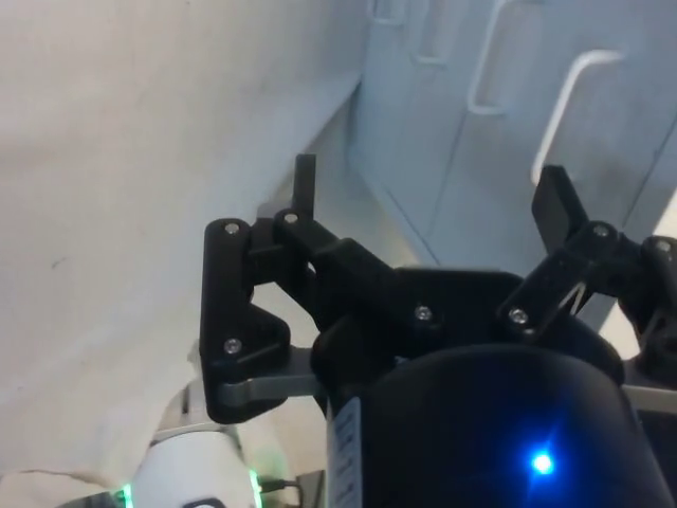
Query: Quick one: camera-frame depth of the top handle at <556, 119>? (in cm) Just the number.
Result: 29.0
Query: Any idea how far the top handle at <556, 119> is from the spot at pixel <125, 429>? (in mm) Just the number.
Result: 598
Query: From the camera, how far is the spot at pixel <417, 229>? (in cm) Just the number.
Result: 48.9
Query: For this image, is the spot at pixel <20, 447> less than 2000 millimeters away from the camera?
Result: Yes.
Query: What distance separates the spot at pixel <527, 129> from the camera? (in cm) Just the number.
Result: 34.9
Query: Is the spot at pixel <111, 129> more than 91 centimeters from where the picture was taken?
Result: No.
